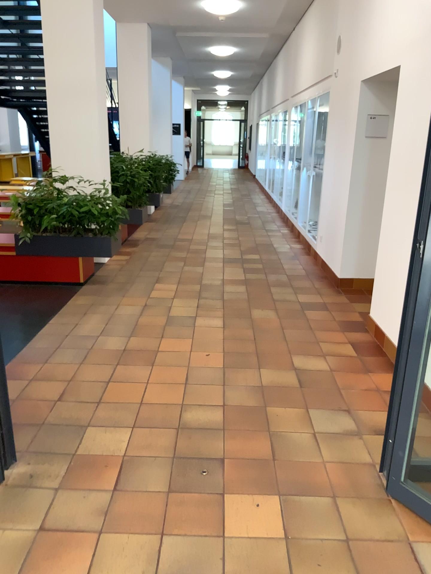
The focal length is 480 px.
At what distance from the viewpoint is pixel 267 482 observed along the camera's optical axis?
228 centimetres

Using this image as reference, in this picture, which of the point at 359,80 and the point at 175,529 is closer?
the point at 175,529

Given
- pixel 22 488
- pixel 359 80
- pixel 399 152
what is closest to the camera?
pixel 22 488

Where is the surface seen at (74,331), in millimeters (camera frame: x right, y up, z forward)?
(-1159, -422, 3959)

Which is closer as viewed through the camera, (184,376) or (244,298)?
(184,376)

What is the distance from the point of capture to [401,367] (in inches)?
84.0

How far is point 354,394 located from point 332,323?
1249 millimetres

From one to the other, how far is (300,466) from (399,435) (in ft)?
1.77

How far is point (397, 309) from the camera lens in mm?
3529

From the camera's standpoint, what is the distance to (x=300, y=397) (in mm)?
3031

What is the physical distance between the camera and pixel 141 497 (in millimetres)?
2158

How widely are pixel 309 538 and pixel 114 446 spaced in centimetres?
108

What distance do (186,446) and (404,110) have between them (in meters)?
2.75

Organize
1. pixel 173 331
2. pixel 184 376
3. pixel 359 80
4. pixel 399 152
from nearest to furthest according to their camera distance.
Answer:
pixel 184 376 → pixel 399 152 → pixel 173 331 → pixel 359 80

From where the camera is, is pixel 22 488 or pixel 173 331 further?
pixel 173 331

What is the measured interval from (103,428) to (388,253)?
8.04ft

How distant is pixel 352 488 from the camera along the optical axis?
7.39 feet

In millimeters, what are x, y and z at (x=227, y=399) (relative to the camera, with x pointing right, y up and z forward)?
(76, -740, 2996)

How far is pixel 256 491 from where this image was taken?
7.27ft

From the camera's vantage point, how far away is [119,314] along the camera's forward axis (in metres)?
4.38

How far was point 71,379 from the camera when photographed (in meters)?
3.18

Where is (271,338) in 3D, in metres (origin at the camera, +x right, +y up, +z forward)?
(0.47, -0.47, 3.92)

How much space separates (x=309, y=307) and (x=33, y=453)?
9.66 feet
